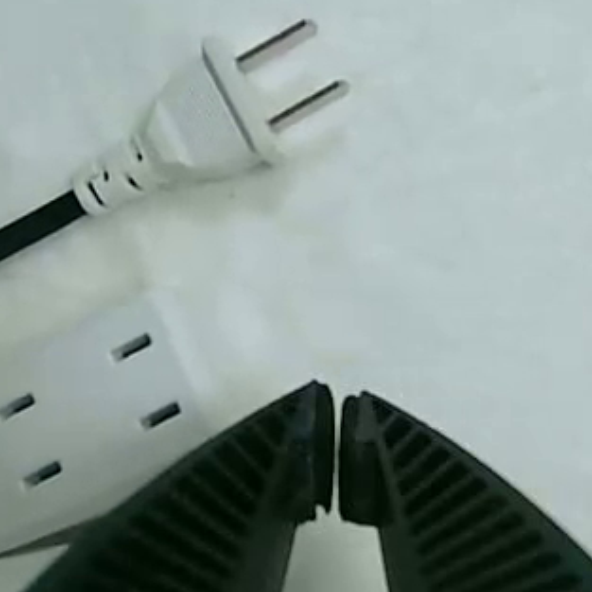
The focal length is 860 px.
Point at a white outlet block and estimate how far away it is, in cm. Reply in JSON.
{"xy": [53, 430], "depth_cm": 14.0}
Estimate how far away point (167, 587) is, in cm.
9.1
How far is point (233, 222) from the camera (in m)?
0.162
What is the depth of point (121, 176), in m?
0.158
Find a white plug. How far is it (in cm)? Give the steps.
Pixel: (208, 127)
Opposite edges: (167, 85), (252, 168)
Size in pixels = √((252 − 167)² + (168 − 85)²) = 119 px
Physical size ≈ 2.1 cm
Depth = focal length × physical size ÷ size in pixels = 860 × 2.1 ÷ 119 = 15.2 cm
